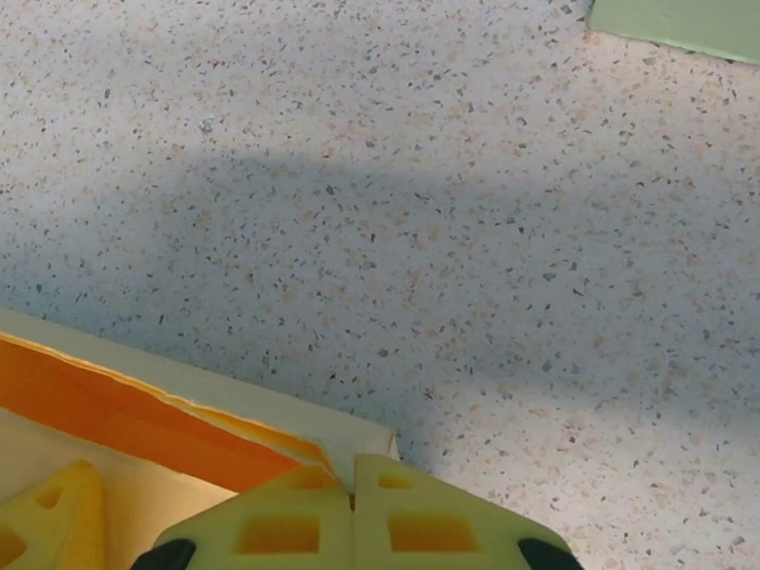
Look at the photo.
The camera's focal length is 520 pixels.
Sideways and up-down adjustment to point the claw at the paper box at pixel (x=704, y=8)?
Answer:
Right by 12.3 centimetres / up by 8.1 centimetres.
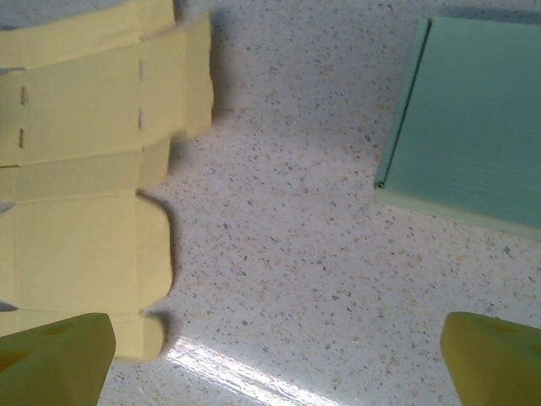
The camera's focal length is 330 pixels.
Sideways and up-down adjustment to point the claw at the paper at pixel (x=107, y=86)?
Answer:
Left by 15.5 centimetres / up by 3.7 centimetres.
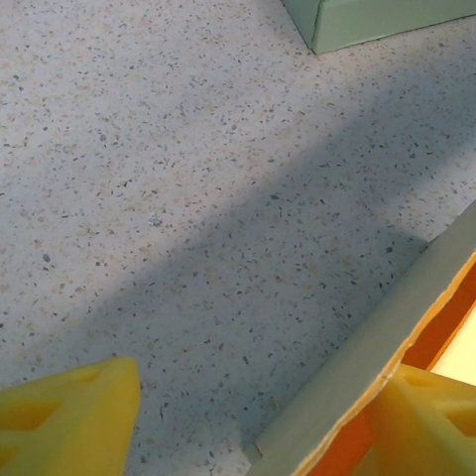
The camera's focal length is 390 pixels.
Sideways and up-down adjustment to point the claw at the green box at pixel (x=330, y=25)?
Answer:
Right by 5.3 centimetres / up by 8.3 centimetres.
